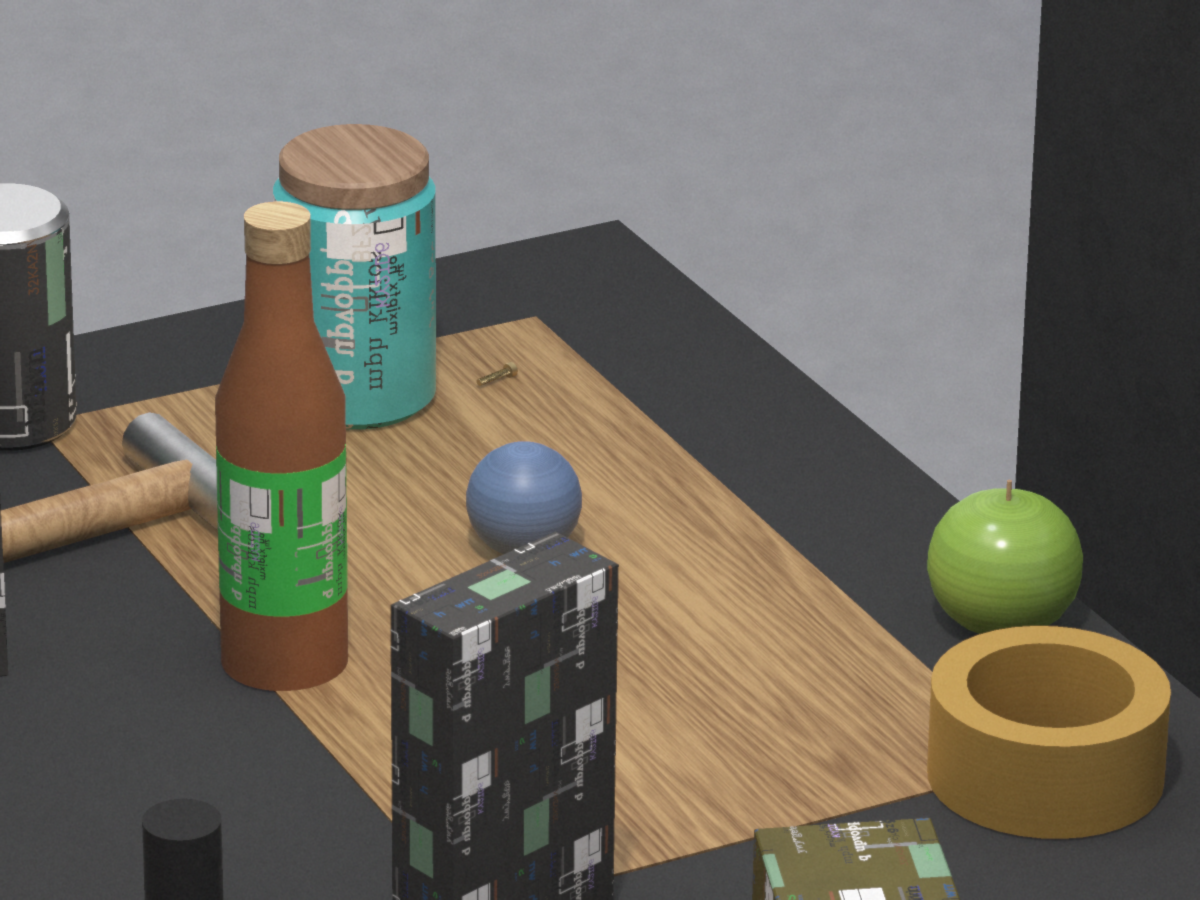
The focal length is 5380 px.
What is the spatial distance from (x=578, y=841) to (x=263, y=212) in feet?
1.092

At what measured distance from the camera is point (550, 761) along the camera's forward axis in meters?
2.280

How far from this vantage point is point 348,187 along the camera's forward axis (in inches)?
105.49

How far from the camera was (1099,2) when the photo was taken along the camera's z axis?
9.869 feet

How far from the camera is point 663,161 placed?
5.163 meters

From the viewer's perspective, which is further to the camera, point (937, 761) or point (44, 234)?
point (44, 234)

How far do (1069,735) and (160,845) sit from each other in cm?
41.1

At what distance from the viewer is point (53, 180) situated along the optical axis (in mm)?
5108

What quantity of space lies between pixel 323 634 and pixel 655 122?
2774 mm

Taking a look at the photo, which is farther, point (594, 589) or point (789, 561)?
point (789, 561)

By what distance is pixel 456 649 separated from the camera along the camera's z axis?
2.212m

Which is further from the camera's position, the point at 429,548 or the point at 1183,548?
the point at 1183,548

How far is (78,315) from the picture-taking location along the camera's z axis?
4853 millimetres

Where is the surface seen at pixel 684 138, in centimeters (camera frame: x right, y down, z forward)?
(8.2, -30.2, 521.1)

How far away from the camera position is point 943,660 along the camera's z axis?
2.448 meters

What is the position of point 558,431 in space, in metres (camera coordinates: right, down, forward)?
(-0.021, -0.009, 2.746)

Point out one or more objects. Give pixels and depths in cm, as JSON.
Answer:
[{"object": "ball", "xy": [522, 496], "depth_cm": 259.2}]

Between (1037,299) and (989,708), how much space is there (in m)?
0.707
